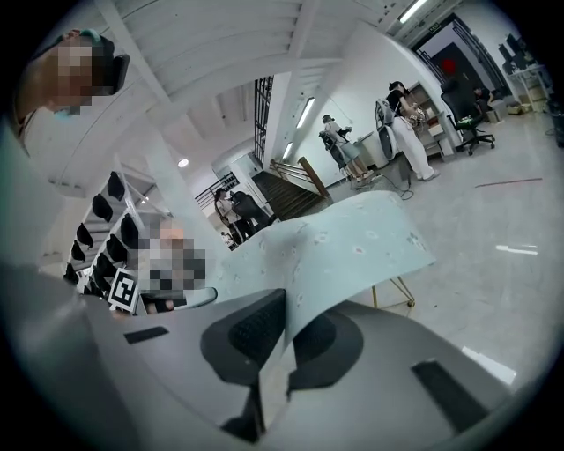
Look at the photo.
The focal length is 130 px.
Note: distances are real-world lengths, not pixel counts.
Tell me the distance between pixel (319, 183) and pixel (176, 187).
Approximately 3.13 meters.
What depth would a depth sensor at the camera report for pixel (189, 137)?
Approximately 4.88 meters.
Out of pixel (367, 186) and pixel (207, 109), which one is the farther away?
Pixel (207, 109).
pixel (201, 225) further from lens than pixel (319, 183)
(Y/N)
N.
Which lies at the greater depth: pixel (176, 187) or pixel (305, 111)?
Pixel (305, 111).
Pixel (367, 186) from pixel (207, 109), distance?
Approximately 6.86 meters.
